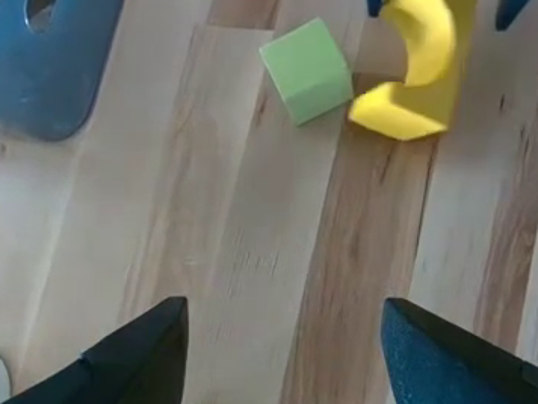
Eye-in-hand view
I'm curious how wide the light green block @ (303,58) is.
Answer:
about 3.0 centimeters
